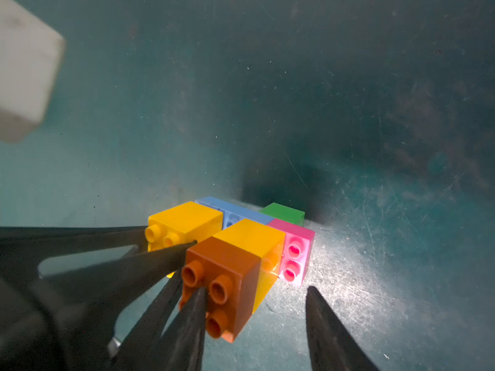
Report the depth value at the yellow cube near (x=189, y=222). Reply in plain English.
From the viewpoint of this photo, the yellow cube near (x=189, y=222) is 11.8 cm away.

To get the tool pointing straight at the yellow cube near (x=189, y=222), which way do I go and by how much? Reply in plain English.
For the TCP to aim directly at the yellow cube near (x=189, y=222), the required in-plane correction is 3.5 cm left and 1.7 cm up.

Quick check: fingertips to the green cube near (x=290, y=213), along the approach axis, how far? Reply in plain English.
To be level with the green cube near (x=290, y=213), the gripper must still advance 7.2 cm.

Please say if the green cube near (x=290, y=213) is on the left or right of the tool. Reply in plain English.
Compared with the jaws, the green cube near (x=290, y=213) is off to the right.

